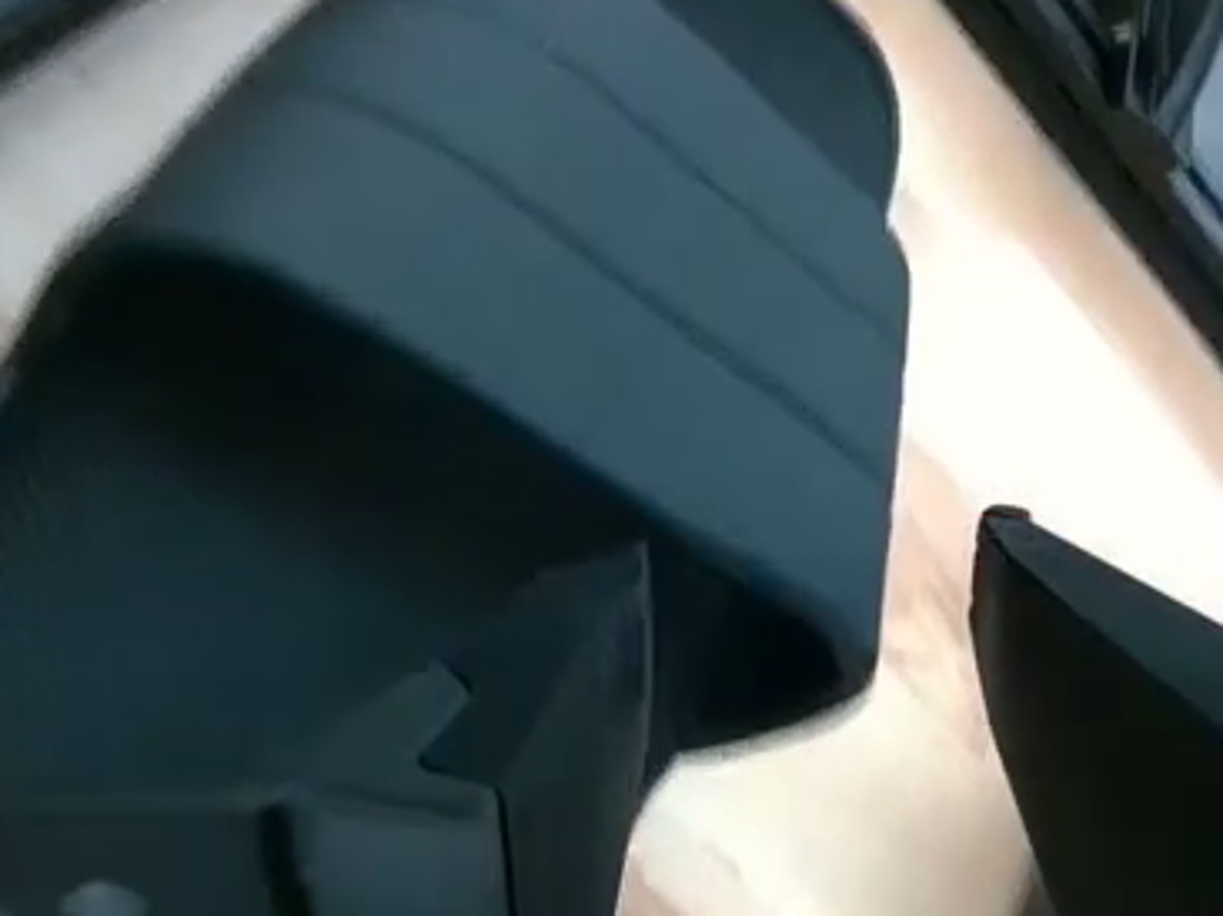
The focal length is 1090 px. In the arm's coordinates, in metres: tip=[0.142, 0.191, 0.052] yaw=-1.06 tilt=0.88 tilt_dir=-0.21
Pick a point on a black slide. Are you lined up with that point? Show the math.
Black slide: pixel (379, 536)
Spot straight below the gripper: (786, 568)
Gap right in the picture ≈ -0.031 m
Gap up in the picture ≈ 0.004 m
Picture right, in the arm's axes = (cos(yaw), sin(yaw)) = (cos(-1.06), sin(-1.06)) = (0.489, -0.872)
Picture up, in the arm's axes = (-sin(yaw), cos(yaw)) = (0.872, 0.489)
Move = gap right × picture right + gap up × picture up = -0.031 × (0.489, -0.872) + 0.004 × (0.872, 0.489) = (-0.012, 0.029) m
Target = tip + move = (0.142, 0.191) + (-0.012, 0.029) = (0.130, 0.220) m
Distance to move = √((-0.012)² + 0.029²) = 0.031 m
Lined up (within 0.02 m)? 0.031 ≥ 0.02, so no
